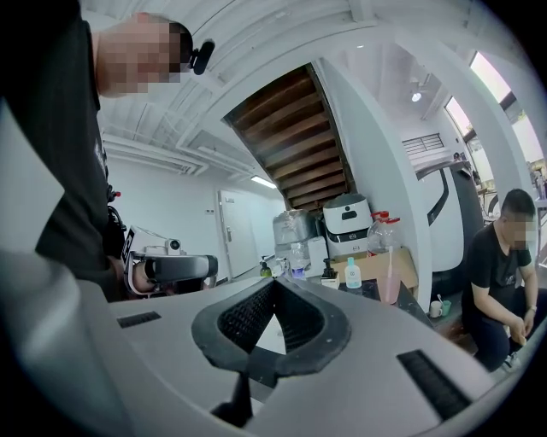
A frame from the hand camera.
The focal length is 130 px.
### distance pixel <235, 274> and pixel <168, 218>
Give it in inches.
69.1

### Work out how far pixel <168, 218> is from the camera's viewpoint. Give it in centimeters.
176.9

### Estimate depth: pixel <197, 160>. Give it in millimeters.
1994

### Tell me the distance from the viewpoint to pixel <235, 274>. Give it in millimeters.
2617

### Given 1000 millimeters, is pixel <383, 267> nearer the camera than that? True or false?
True

